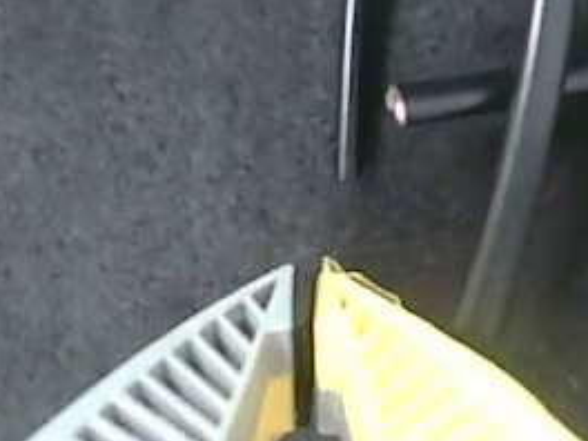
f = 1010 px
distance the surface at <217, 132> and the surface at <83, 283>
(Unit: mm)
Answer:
That's roughly 29 millimetres.
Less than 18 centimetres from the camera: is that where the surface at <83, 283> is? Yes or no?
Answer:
yes
